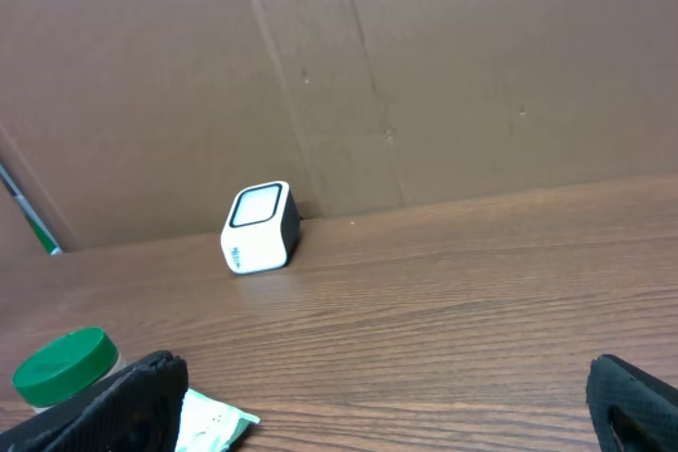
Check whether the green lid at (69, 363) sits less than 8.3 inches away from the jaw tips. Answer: No
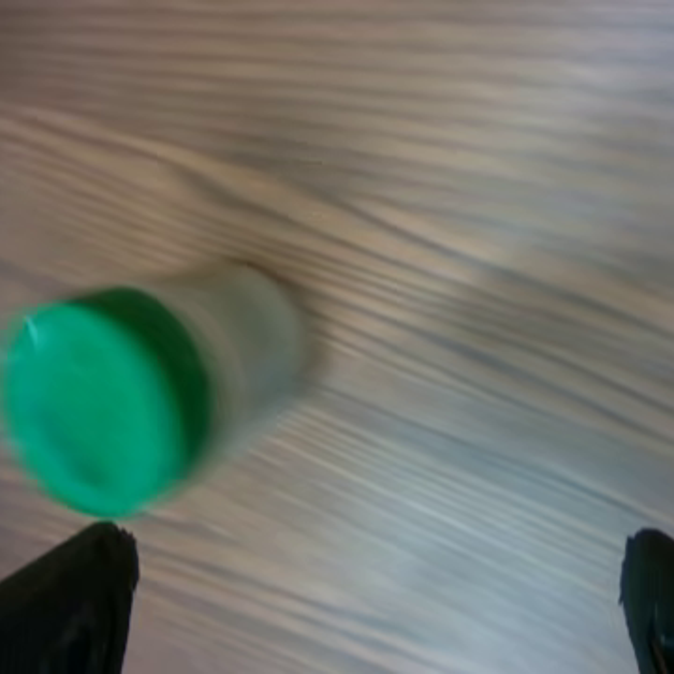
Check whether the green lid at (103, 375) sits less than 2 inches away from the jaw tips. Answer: No
